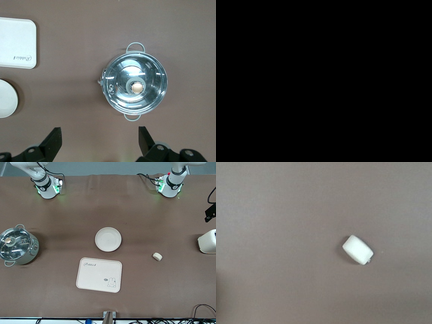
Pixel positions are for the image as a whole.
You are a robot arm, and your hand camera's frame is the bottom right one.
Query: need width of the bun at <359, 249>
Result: around 4.2 cm
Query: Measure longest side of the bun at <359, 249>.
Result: around 6.3 cm
